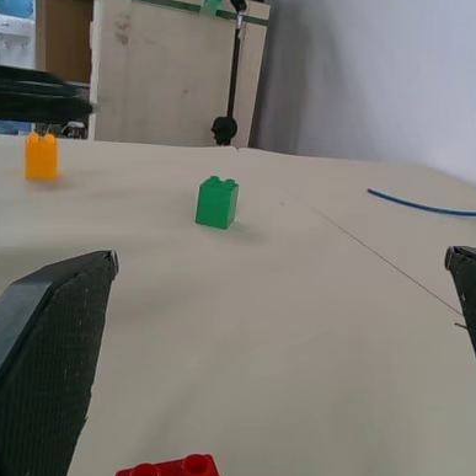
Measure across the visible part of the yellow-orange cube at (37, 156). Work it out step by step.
Real span ≈ 3.2 cm
Edges: (25, 156), (57, 156)
Span in pixels = 57 − 25 = 32 px
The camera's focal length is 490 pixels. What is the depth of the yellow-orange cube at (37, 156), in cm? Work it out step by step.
Distance = focal length × real span ÷ span in pixels = 490 × 3.2 ÷ 32 = 49.0 cm
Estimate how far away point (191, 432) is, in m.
0.216
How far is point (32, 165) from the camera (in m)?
0.505
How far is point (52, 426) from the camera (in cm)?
7.1
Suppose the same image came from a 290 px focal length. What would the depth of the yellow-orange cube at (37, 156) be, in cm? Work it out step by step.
Distance = focal length × real span ÷ span in pixels = 290 × 3.2 ÷ 32 = 29.0 cm
